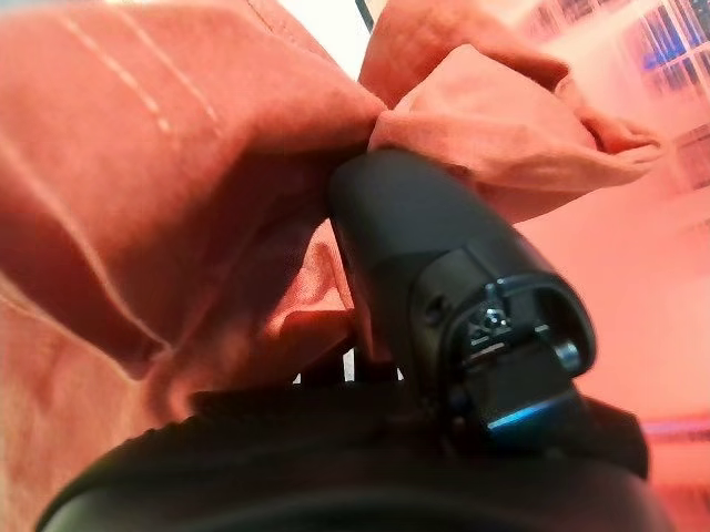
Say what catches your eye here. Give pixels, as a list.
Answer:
- garment [166, 166]

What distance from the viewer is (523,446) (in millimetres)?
51

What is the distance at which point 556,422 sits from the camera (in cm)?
5.1

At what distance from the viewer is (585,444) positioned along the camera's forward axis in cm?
5.2
